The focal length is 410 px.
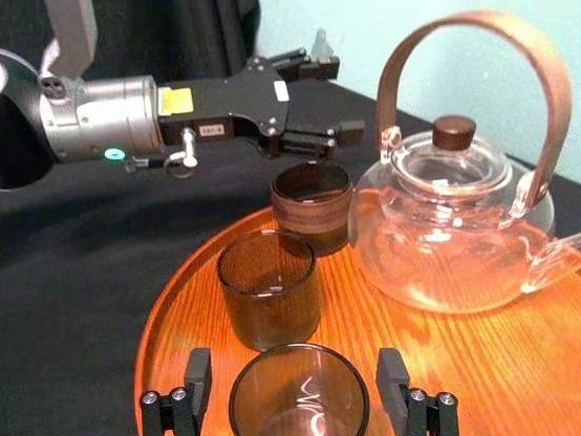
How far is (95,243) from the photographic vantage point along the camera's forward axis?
0.41 m

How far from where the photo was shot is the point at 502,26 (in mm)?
230

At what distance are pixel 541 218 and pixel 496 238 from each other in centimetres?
3.2

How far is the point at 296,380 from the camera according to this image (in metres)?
0.23

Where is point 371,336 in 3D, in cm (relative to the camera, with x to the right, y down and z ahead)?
(5.7, 8.4, 29.0)

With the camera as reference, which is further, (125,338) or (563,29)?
(563,29)

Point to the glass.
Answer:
(299,411)

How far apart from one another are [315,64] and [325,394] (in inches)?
10.39

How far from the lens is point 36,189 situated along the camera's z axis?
526 mm

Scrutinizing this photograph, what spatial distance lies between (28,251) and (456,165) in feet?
1.35

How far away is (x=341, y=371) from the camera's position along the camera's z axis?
21.1 centimetres

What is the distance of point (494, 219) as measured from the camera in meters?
0.27

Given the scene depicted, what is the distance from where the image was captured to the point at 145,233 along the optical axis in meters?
0.42

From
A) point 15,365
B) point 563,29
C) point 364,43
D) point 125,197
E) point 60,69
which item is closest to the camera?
point 60,69

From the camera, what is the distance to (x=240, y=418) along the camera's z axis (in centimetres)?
20.3

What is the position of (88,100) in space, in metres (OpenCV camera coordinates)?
(-0.140, -0.082, 0.285)

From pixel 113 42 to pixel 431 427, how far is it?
3.011 feet

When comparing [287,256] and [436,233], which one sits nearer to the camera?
[436,233]
